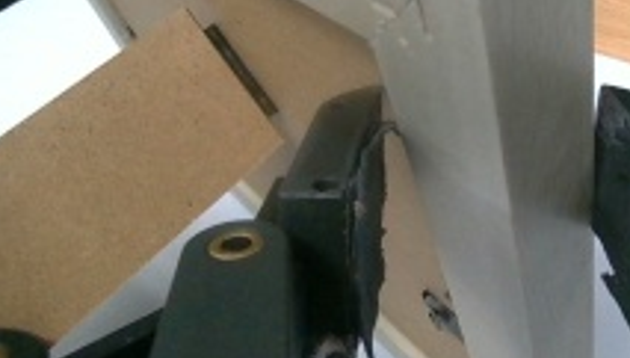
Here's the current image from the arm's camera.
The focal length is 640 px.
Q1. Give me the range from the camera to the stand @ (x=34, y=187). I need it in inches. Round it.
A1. approximately 8 in

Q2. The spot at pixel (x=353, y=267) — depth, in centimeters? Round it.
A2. approximately 8 cm

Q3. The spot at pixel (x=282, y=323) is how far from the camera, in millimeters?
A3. approximately 60 mm

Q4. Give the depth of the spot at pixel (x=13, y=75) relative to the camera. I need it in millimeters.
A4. approximately 459 mm

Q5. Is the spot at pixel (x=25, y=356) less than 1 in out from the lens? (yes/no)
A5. no

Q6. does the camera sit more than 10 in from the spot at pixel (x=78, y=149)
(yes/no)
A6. no

